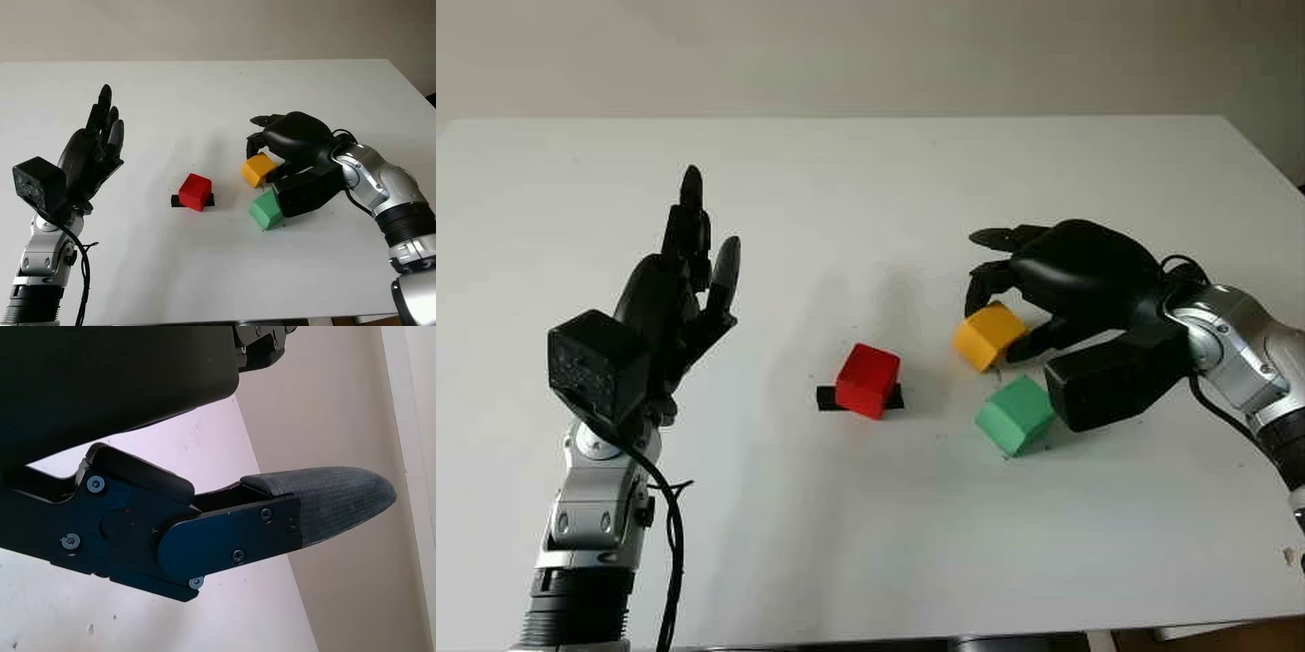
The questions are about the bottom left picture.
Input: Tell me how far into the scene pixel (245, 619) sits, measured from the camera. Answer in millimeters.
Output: 451 mm.
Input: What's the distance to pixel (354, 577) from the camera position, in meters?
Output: 0.699 m.
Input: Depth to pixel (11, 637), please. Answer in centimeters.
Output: 17.7 cm.
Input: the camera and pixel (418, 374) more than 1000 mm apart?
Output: No.
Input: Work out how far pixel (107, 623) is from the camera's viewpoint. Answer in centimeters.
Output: 23.7 cm.
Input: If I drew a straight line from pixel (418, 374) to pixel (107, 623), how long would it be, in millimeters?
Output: 516 mm.
